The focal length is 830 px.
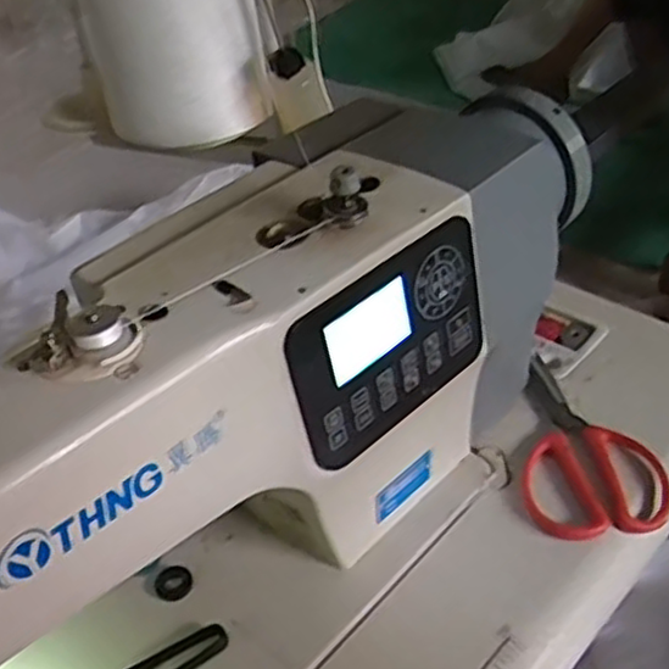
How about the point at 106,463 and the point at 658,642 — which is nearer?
the point at 106,463

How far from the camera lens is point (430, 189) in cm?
50.1

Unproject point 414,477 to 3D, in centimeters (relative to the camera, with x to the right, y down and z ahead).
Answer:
(5.5, 9.8, 56.8)

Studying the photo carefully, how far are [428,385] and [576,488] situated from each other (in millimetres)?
159

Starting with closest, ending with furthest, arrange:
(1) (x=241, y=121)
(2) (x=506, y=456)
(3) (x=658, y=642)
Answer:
(2) (x=506, y=456)
(3) (x=658, y=642)
(1) (x=241, y=121)

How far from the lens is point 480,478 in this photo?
612mm

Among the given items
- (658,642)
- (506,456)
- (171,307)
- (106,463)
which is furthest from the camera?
(658,642)

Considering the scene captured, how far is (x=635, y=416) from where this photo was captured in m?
0.632

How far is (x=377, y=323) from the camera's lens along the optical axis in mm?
467

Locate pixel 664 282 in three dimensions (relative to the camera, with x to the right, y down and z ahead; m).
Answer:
(0.725, -0.115, 1.804)

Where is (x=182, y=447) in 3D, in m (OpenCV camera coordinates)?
(-0.073, 0.055, 0.402)

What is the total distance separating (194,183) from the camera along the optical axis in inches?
77.60

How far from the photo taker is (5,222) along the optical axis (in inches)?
83.22

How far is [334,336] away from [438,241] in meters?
0.093

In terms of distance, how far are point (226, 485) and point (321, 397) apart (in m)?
0.070

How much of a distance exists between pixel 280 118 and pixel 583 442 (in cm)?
43.6

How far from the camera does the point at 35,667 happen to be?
0.518 m

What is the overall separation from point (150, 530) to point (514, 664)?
24.6 cm

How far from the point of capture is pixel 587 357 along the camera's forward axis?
0.693 m

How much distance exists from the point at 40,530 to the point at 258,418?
0.386ft

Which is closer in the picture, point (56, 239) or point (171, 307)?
point (171, 307)

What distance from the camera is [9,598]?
359 mm
